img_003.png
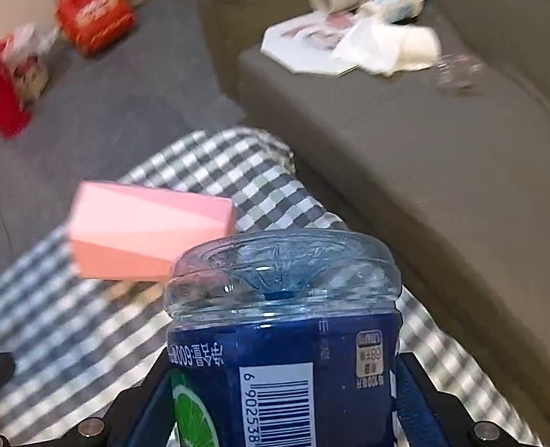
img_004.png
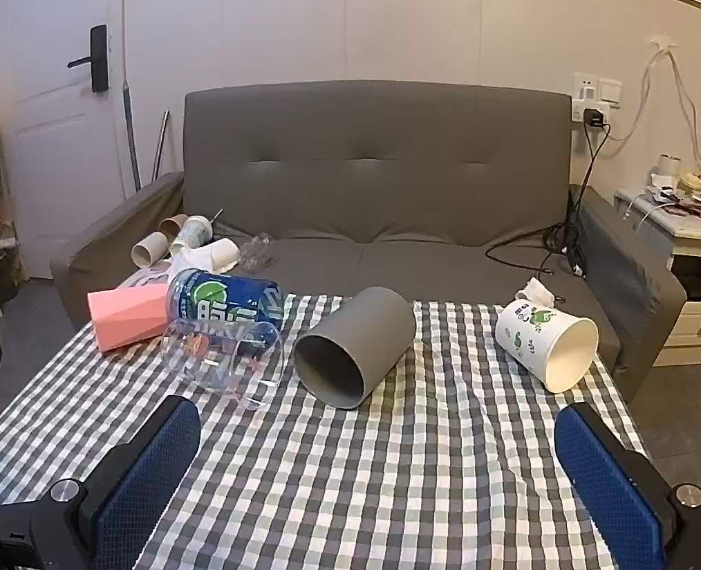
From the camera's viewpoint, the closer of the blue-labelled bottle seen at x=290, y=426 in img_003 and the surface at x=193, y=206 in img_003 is the blue-labelled bottle seen at x=290, y=426 in img_003.
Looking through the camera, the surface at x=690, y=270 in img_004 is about 0.99 m away.
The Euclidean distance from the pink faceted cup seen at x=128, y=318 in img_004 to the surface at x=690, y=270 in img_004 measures 1.39 m.
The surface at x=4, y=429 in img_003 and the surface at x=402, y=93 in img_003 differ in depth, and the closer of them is the surface at x=4, y=429 in img_003.
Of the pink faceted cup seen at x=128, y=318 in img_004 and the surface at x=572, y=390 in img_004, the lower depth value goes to the surface at x=572, y=390 in img_004.
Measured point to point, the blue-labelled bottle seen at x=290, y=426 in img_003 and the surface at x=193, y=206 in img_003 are 0.16 m apart.
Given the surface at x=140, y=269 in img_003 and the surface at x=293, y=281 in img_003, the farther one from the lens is the surface at x=140, y=269 in img_003.
